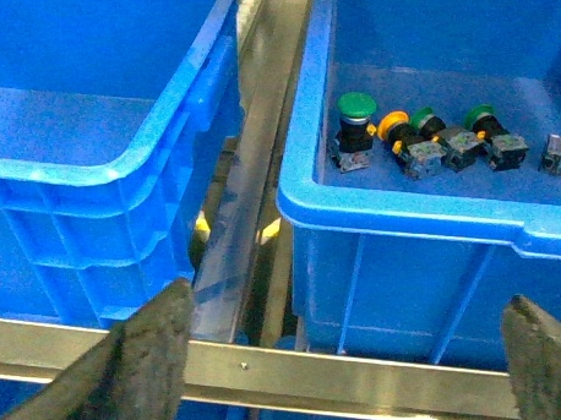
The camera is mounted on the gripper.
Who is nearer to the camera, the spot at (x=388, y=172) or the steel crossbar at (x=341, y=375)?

Going with the steel crossbar at (x=341, y=375).

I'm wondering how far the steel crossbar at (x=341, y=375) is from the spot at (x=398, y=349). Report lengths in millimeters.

Best guess: 46 mm.

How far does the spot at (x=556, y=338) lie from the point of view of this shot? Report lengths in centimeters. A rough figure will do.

Around 8 cm.

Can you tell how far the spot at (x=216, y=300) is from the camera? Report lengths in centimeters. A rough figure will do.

Somewhere near 39 cm.

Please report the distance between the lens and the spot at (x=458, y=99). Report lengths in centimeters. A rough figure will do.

Depth: 63 cm.

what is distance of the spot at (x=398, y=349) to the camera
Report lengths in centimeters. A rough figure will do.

35 cm, roughly.

